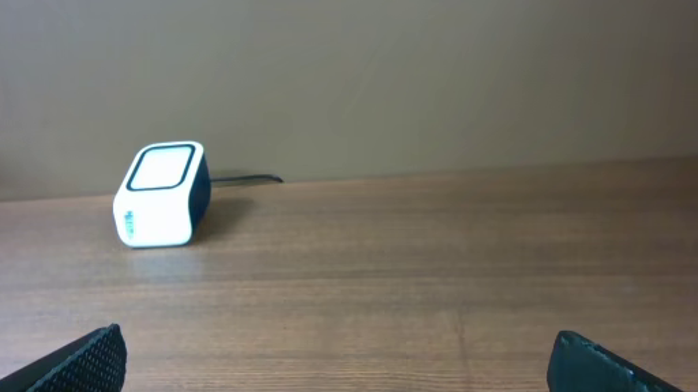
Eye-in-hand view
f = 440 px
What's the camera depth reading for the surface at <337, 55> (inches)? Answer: Measured from the camera, the surface at <337, 55> is 21.9 inches away.
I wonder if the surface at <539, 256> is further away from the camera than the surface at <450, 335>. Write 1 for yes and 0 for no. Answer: 1
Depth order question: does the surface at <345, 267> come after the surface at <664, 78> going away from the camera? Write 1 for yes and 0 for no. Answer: 0
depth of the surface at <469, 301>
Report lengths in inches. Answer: The image puts the surface at <469, 301> at a depth of 15.1 inches.
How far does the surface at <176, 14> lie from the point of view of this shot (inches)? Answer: Relative to the camera, the surface at <176, 14> sits at a depth of 21.2 inches.
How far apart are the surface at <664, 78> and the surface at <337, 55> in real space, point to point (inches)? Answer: Straight-line distance, the surface at <664, 78> to the surface at <337, 55>: 16.1 inches.
